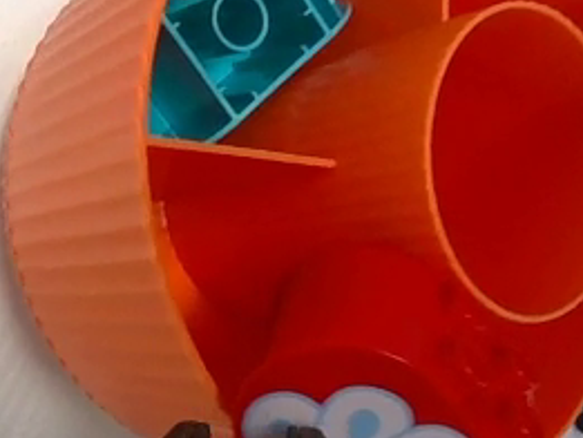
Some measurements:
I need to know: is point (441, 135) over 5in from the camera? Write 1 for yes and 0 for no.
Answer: 1
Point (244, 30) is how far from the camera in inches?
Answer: 8in
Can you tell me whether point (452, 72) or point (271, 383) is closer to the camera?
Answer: point (271, 383)
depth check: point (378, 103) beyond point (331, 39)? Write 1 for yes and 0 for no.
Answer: 0
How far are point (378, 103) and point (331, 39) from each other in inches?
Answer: 2in
